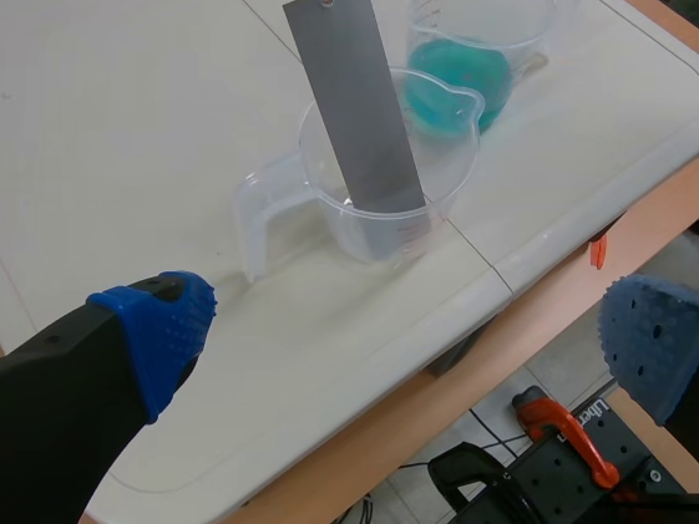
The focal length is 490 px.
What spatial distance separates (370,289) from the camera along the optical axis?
316 millimetres

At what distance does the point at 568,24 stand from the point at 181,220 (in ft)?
1.197

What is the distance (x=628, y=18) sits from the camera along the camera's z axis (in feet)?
1.412

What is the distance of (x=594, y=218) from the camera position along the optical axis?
1.119 ft

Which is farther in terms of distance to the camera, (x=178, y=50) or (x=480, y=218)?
(x=178, y=50)

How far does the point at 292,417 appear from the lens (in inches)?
10.97

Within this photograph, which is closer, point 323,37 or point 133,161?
point 323,37

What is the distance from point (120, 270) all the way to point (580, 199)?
0.320m

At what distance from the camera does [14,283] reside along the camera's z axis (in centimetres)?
31.7

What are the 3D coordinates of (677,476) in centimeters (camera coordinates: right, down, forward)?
(31.5, 20.6, 45.1)

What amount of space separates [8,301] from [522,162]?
361 mm

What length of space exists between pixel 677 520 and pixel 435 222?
299mm

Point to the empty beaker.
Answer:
(333, 222)

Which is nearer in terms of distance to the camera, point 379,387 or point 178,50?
point 379,387

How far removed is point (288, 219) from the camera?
339 millimetres

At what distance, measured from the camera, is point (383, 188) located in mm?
307

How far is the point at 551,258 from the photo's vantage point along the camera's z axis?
32.7 centimetres

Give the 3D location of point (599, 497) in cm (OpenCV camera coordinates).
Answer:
(23.5, 22.2, 44.3)
